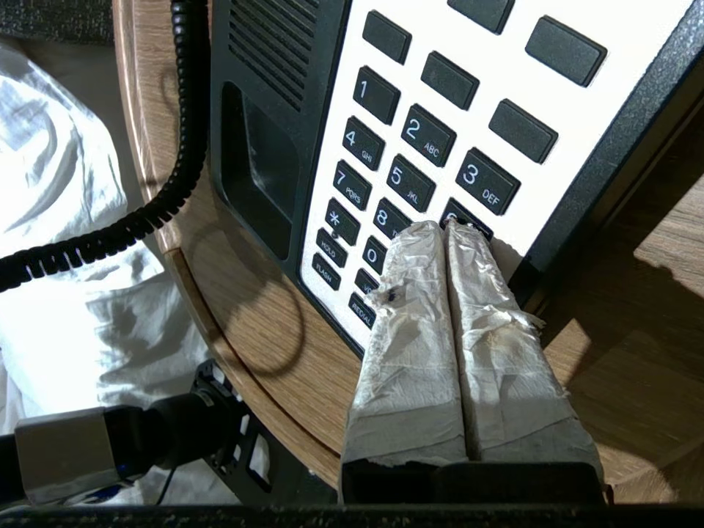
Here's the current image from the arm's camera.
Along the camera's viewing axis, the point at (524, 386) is 7.9 cm out.
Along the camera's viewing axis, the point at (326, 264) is 16.9 cm out.
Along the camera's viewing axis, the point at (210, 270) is 31.9 cm out.
